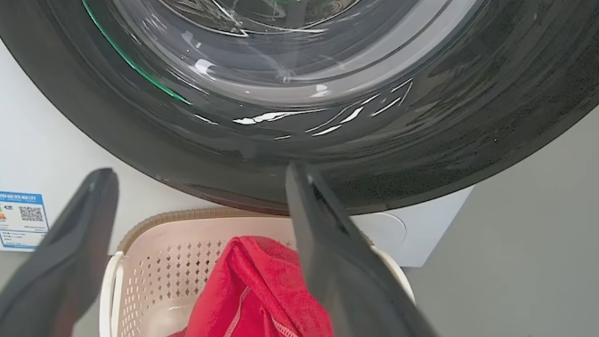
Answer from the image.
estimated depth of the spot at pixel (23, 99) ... 0.357 meters
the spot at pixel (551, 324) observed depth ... 0.630 meters
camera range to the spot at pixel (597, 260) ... 0.736 meters
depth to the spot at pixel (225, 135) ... 0.385 meters
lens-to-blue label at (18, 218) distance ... 0.468 meters
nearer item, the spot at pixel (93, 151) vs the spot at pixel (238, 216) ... the spot at pixel (93, 151)
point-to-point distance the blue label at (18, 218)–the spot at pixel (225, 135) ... 0.287 meters
